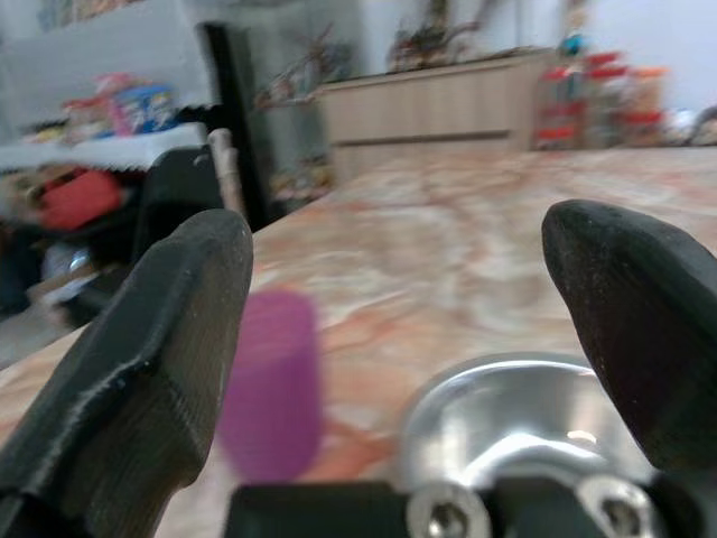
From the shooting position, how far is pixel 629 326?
0.240 ft

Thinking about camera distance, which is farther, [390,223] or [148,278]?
[390,223]

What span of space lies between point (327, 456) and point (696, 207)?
0.544 m

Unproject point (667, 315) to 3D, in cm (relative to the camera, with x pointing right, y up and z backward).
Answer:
(4.5, -0.7, -6.5)

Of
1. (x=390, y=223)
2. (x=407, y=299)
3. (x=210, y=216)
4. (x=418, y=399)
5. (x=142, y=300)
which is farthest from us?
(x=390, y=223)

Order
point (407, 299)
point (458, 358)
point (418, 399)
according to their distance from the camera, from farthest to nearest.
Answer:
point (407, 299), point (458, 358), point (418, 399)

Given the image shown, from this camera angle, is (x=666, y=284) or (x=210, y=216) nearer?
(x=666, y=284)

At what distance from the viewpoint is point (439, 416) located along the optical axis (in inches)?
8.77

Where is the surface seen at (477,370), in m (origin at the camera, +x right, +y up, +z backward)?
(0.063, -0.055, -0.233)

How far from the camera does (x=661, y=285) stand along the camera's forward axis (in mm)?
65

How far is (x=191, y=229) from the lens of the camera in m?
0.079

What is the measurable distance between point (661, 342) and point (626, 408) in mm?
17

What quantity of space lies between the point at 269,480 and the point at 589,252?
0.747ft

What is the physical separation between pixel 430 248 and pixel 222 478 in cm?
36.0

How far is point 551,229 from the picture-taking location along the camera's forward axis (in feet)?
0.323

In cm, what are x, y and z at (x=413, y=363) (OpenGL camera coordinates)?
(3.9, -6.9, -31.1)

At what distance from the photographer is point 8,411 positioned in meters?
0.321

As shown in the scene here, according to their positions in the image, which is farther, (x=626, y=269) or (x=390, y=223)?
(x=390, y=223)

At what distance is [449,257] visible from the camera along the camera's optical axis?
0.494m

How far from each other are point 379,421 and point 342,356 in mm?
83

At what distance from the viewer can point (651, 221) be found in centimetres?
7.7

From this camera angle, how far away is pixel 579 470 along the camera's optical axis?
0.207 m

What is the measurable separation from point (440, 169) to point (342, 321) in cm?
69.7
